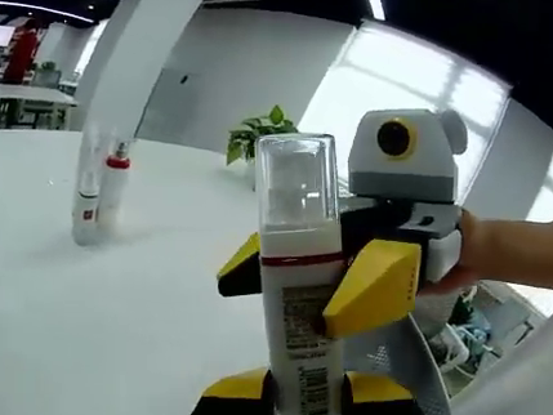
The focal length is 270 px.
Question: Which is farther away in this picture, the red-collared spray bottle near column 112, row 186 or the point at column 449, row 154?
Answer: the red-collared spray bottle near column 112, row 186

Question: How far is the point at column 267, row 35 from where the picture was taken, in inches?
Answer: roughly 110.5 inches

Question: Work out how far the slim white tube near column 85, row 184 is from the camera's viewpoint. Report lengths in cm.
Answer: roughly 33.0 centimetres

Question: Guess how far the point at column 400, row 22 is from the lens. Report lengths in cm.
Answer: roughly 221.8 centimetres

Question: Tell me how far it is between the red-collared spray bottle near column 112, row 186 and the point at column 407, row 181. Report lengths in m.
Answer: roughly 0.417 metres

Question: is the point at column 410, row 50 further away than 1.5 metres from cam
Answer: yes

